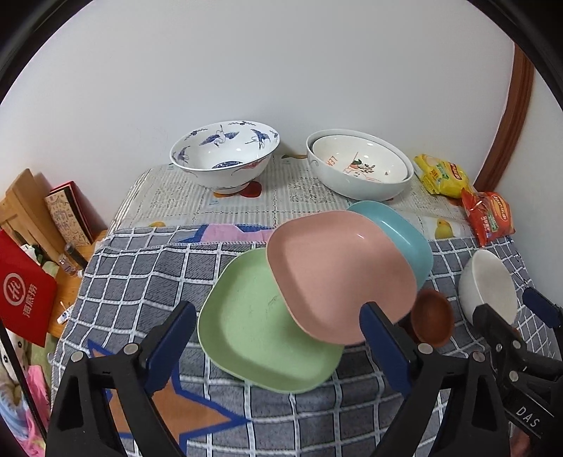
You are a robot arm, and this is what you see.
<question>Point x=239, y=317 vs the printed newspaper-pattern table cover at x=289, y=197: is the first one nearer the camera? Reply YES or NO.</question>
<answer>YES</answer>
<question>So which is further, the blue-and-white crane bowl at x=225, y=155 or the green plate at x=260, y=330? Tell me briefly.</question>
<answer>Looks like the blue-and-white crane bowl.</answer>
<question>Compare point x=273, y=209 with point x=332, y=216: which one is closer to the camera? Tell me briefly.</question>
<answer>Point x=332, y=216, by the look of it.</answer>
<question>What margin of depth does point x=253, y=147 have over point x=221, y=186? Tell me briefly.</question>
<answer>by 3.0 in</answer>
<question>How far does point x=447, y=336 lie from the point of view of this shot? Tell me briefly.</question>
<answer>6.9 in.</answer>
<question>Work out how far point x=393, y=127 is from the camera's viewpoint. Answer in a sentence.</question>
<answer>Point x=393, y=127 sits about 15.3 in away.</answer>
<question>What is the true 3D distance from point x=253, y=147 to the blue-and-white crane bowl at x=225, y=155? Tell me briefly.</question>
<answer>2.3 in</answer>
